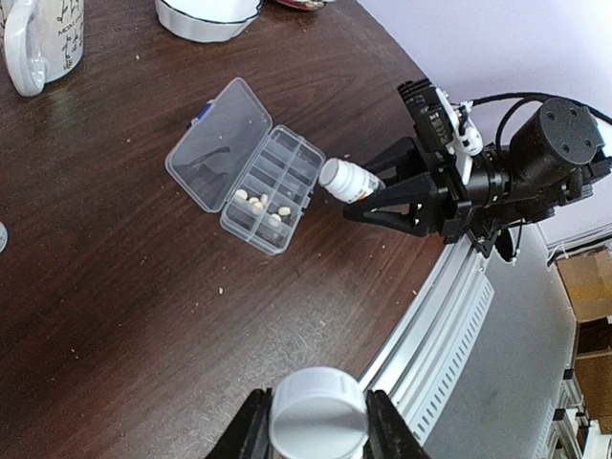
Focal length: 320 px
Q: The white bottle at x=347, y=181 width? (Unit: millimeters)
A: Approximately 32 millimeters.
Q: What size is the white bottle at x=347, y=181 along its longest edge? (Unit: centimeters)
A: 4.6 centimeters end to end.
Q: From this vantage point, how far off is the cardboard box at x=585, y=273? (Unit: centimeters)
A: The depth is 61.1 centimeters.
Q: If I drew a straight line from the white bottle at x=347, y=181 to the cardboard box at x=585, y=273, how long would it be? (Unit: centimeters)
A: Around 75.6 centimeters.
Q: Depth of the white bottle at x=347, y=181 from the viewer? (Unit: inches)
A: Approximately 10.1 inches.
